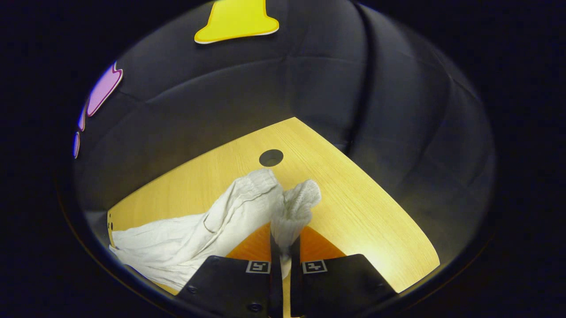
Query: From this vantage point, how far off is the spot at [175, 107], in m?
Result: I'd say 0.239 m.
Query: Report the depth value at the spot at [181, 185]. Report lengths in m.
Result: About 0.337 m.
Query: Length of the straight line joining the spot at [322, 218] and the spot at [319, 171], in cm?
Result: It comes to 12.9 cm.
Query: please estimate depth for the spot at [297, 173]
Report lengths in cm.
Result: Close to 32.5 cm.
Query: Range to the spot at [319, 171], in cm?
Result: The camera is 32.2 cm from the spot at [319, 171].
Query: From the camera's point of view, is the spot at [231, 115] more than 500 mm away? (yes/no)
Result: No
